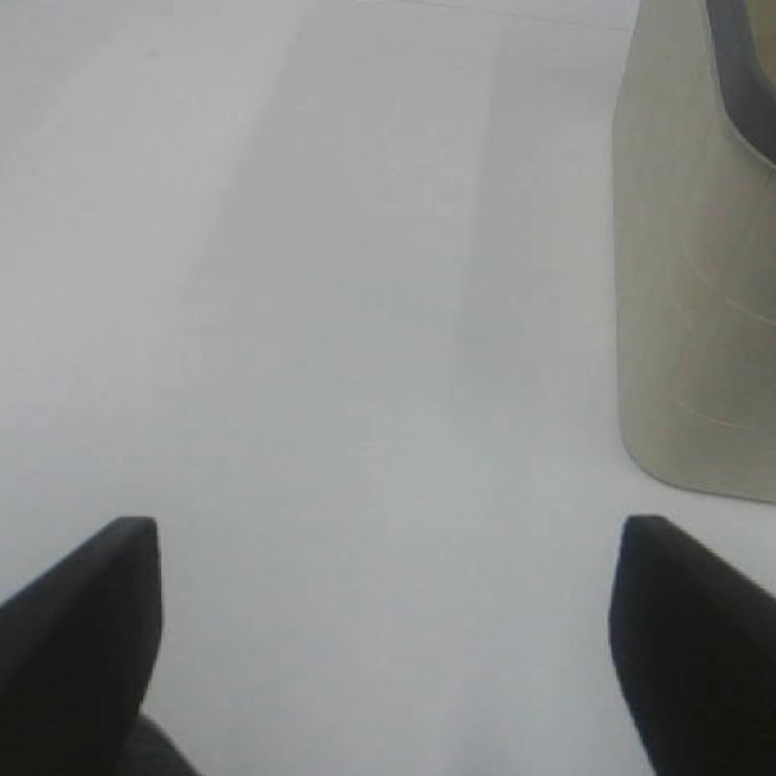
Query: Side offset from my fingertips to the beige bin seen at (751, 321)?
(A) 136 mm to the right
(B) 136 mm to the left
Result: (A)
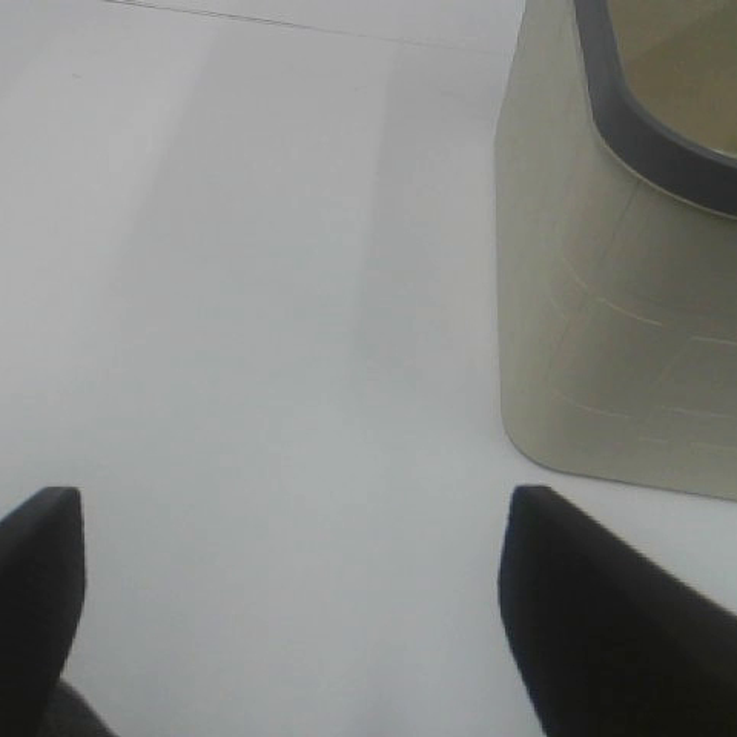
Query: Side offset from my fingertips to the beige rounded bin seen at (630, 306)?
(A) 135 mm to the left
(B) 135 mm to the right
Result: (B)
